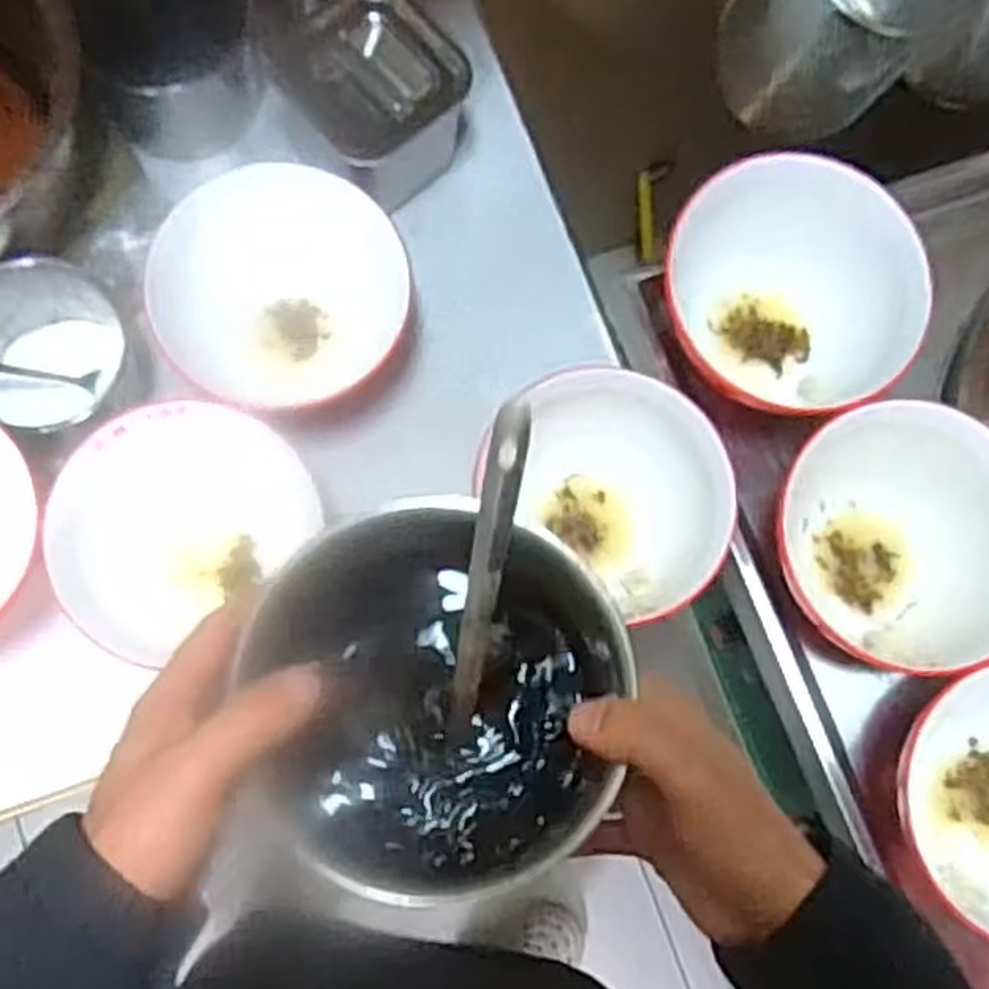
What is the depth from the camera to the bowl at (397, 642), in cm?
42.6
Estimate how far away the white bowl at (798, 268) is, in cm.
67.8
